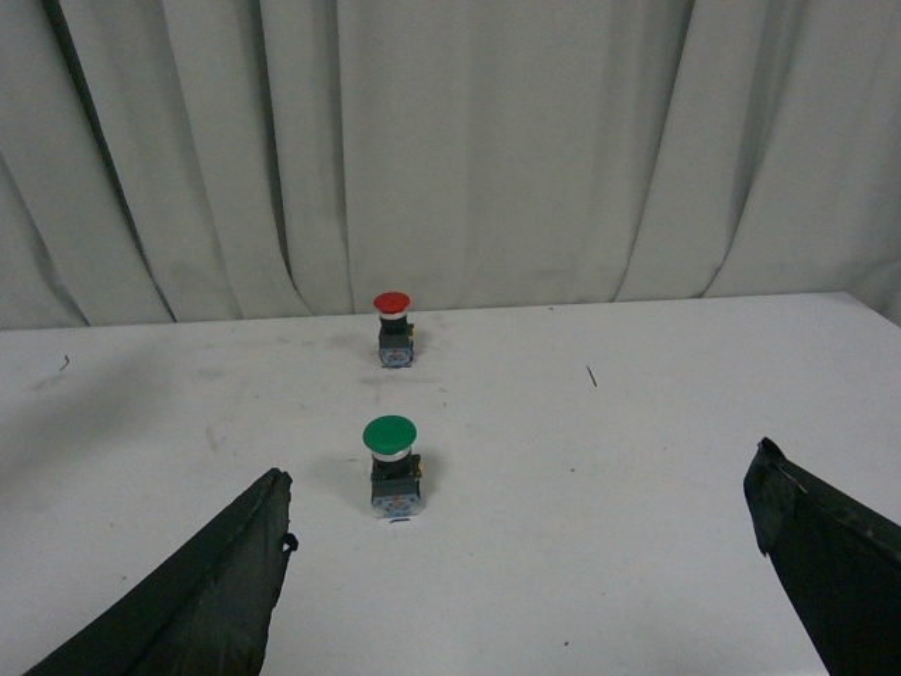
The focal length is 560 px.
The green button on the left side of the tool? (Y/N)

Y

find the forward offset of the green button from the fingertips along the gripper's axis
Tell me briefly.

About 0.239 m, forward only.

